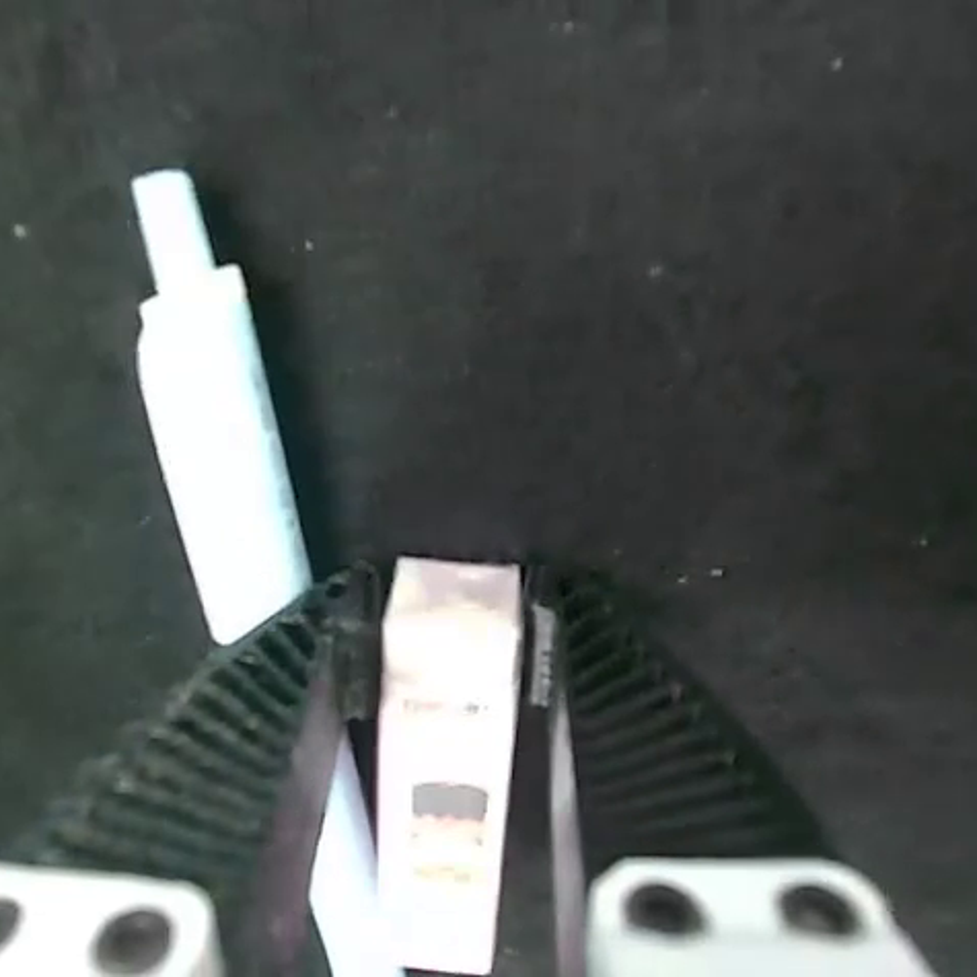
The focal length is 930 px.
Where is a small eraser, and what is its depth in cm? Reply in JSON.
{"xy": [449, 782], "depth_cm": 12.2}
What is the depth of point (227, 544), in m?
0.113
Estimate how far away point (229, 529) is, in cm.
11.2
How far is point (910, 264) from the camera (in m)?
0.101
